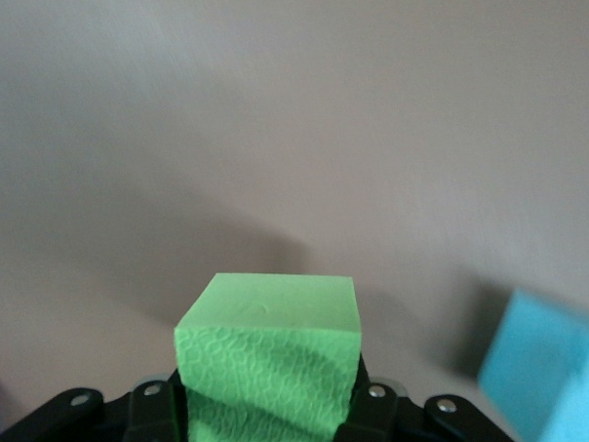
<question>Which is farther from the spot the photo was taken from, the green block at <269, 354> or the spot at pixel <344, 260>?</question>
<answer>The spot at pixel <344, 260></answer>
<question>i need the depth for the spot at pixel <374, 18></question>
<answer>Approximately 7.7 inches</answer>
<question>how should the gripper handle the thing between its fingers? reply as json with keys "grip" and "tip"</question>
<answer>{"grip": "gentle but steady", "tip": "hold it by opposite sides and avoid squeezing too hard"}</answer>
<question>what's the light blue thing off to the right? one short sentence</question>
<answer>it's a light blue block, partly cut off by the edge of the photo.</answer>
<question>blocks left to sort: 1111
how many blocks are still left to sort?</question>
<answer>1111 blocks left</answer>
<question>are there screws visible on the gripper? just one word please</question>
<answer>yes</answer>
